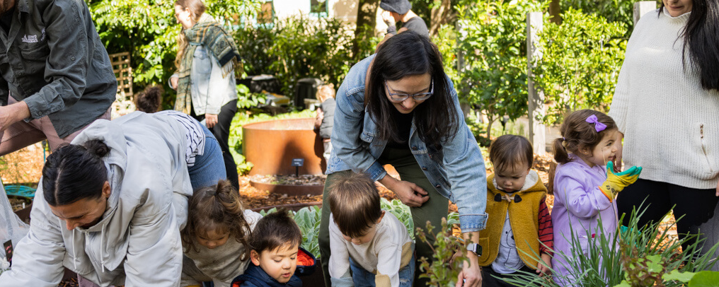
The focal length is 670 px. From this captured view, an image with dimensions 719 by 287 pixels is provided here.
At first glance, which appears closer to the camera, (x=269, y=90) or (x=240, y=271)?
(x=240, y=271)

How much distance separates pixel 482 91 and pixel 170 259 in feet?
19.4

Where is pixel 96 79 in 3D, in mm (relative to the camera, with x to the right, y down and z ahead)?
(-1195, -292, 2949)

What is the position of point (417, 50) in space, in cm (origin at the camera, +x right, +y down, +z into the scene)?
(19, -30, 222)

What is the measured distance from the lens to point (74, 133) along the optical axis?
288 cm

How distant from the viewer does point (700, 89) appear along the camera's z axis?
272cm

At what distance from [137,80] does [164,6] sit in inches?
61.7

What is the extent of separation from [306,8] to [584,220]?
16.0 m

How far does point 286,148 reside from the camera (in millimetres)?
6745

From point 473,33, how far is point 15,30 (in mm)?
5700

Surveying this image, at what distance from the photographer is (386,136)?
2474mm

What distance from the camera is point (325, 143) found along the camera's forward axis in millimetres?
6562

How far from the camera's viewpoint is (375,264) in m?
2.64

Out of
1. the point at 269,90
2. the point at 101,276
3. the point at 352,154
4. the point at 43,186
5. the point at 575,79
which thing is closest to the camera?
the point at 43,186

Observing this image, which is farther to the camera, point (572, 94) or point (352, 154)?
point (572, 94)

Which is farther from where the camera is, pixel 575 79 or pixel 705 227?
pixel 575 79

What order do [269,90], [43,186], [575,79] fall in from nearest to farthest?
[43,186]
[575,79]
[269,90]

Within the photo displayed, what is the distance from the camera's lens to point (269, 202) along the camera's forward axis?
5832 mm

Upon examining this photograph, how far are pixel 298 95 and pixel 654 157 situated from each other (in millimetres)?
9611

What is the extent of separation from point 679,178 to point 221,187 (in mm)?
1779

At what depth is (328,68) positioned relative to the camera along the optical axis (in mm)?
12912

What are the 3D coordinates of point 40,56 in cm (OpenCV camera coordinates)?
(-138, -38, 279)

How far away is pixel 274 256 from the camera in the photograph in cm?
260
